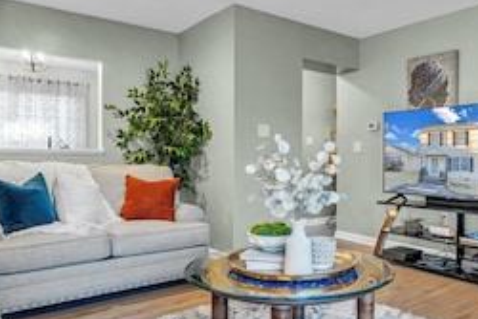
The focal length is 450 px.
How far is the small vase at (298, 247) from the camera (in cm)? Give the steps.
Edges: (298, 219), (298, 276)
True size ≈ 23.5 cm
Size in the image = 276 − 219 = 57 px
Depth = focal length × true size ÷ size in the image = 450 × 23.5 ÷ 57 = 185.5 cm
